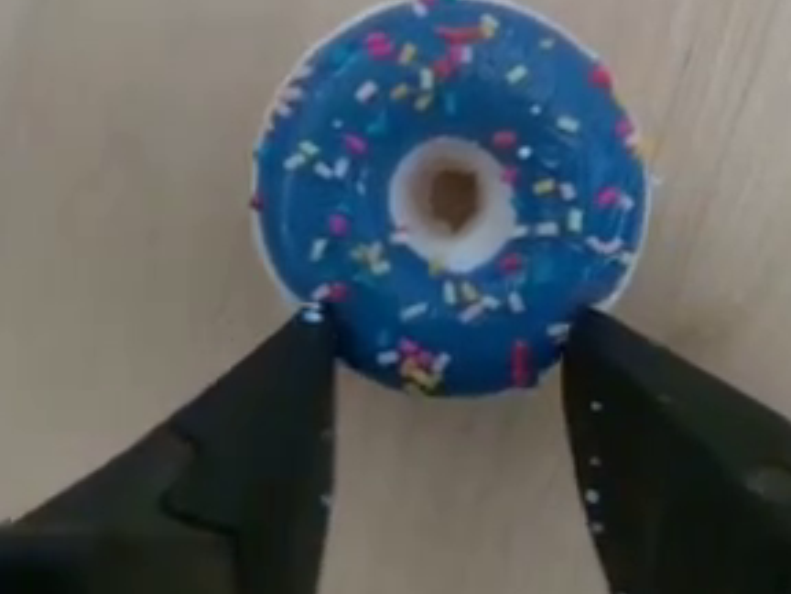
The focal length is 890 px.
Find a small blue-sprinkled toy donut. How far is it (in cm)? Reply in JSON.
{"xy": [451, 182], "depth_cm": 10.3}
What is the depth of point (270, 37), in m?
0.115
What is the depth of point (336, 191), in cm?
9.9
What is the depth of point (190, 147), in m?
0.117
